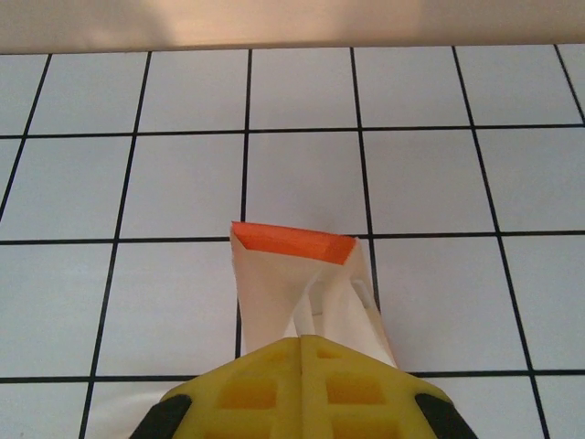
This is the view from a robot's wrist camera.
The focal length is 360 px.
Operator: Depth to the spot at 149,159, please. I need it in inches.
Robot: 12.2
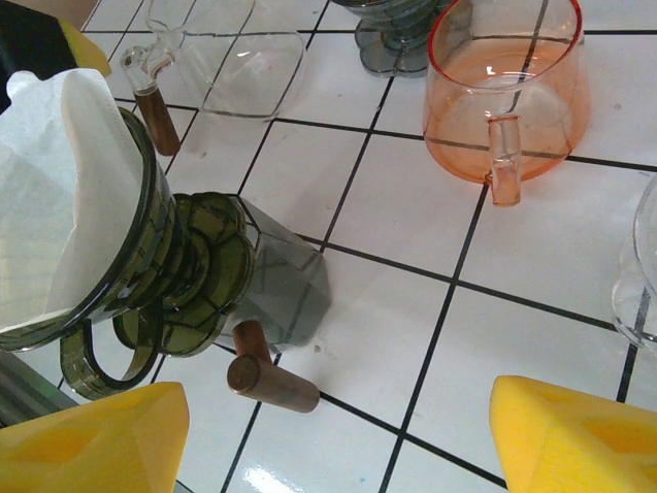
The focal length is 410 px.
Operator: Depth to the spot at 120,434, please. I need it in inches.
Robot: 2.6
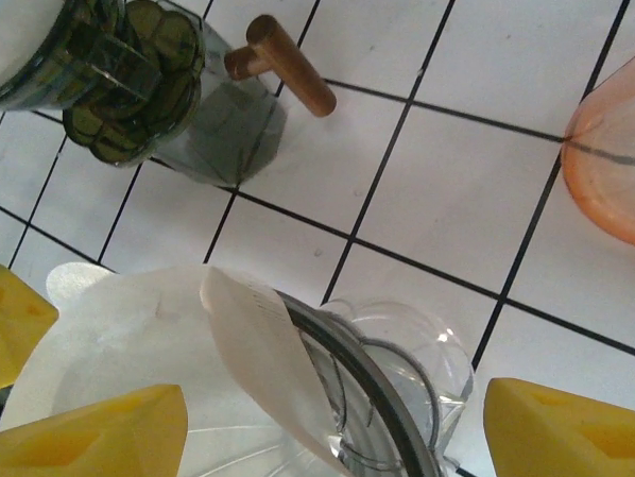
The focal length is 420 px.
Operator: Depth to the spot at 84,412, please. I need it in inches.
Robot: 3.0
